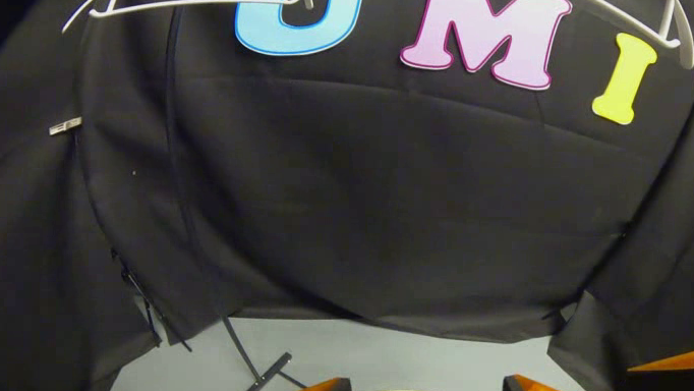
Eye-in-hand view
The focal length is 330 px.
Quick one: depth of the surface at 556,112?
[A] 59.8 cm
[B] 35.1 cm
[A]
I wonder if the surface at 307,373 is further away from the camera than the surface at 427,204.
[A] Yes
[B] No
[A]
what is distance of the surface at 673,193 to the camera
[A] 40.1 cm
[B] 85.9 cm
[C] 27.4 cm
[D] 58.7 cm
[D]
